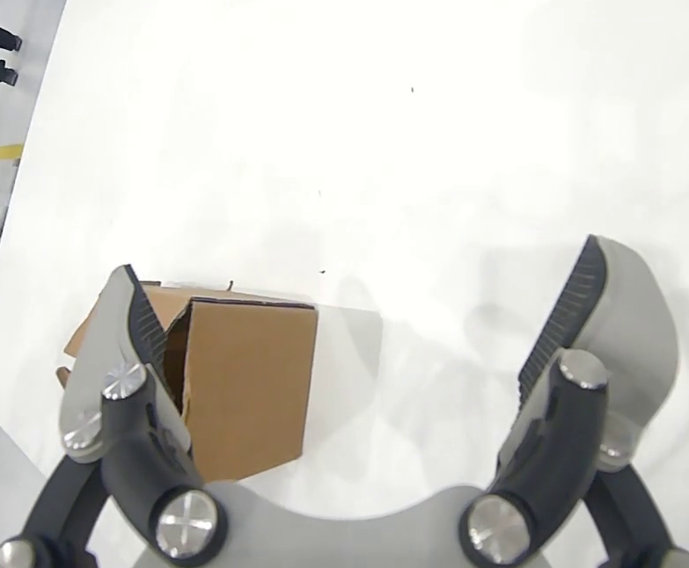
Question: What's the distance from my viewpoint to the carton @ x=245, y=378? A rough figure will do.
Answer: 20 centimeters

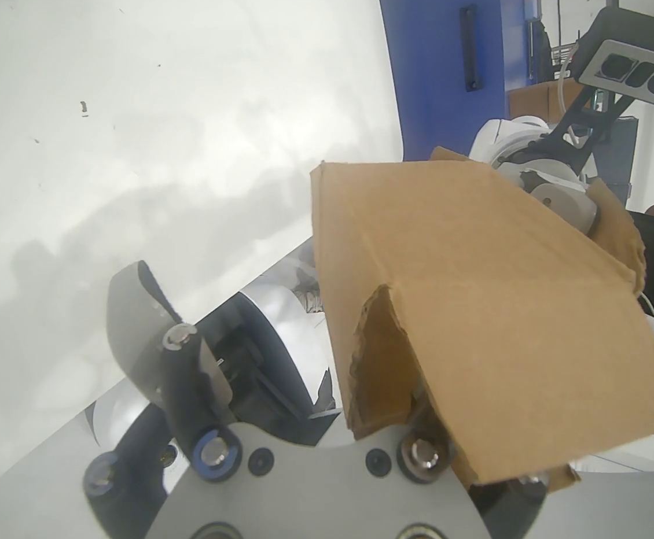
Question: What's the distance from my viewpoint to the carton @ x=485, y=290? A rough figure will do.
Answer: 8 centimeters

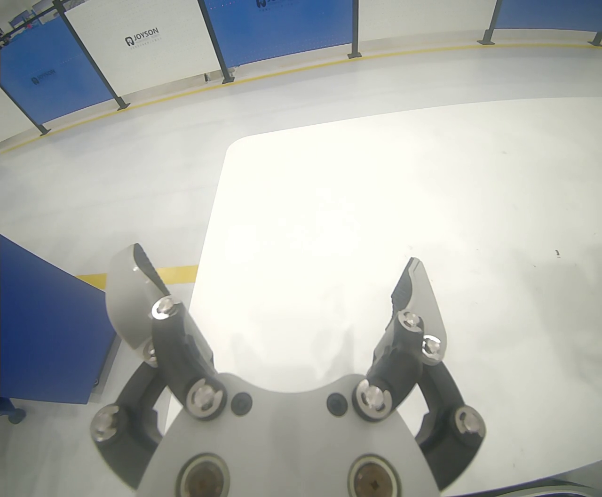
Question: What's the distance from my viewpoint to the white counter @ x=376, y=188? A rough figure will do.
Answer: 38 centimeters

